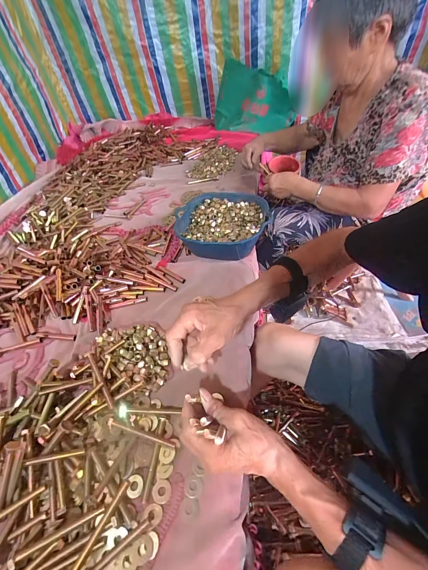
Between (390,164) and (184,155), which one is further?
(184,155)

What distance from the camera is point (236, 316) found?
36.5 centimetres

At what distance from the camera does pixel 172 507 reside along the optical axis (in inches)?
13.05

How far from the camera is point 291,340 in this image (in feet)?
1.876

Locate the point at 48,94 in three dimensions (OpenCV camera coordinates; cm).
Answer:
(-72.3, -83.7, 114.5)

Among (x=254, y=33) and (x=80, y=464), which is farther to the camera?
(x=254, y=33)

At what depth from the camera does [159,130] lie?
51.27 inches

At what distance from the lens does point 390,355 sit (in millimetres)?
535

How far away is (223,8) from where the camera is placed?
3.533 feet

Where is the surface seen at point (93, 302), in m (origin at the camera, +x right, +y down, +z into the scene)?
(-0.260, 0.038, 0.563)

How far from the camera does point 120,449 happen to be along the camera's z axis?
37.9cm

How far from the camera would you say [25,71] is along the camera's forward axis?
1.032 metres

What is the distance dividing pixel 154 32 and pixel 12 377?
4.323ft

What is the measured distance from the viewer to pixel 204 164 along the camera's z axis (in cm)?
102.5

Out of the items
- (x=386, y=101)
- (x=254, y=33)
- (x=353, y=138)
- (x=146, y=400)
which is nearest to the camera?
(x=146, y=400)

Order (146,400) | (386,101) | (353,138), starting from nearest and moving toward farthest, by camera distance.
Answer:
(146,400) → (386,101) → (353,138)

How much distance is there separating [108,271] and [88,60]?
1068mm

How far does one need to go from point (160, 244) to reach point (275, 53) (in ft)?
3.828

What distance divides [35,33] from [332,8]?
1.119 m

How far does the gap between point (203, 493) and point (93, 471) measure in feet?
0.502

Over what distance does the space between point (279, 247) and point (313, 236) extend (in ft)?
0.381

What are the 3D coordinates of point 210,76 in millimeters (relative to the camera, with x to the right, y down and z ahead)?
(-17, -963, 1205)
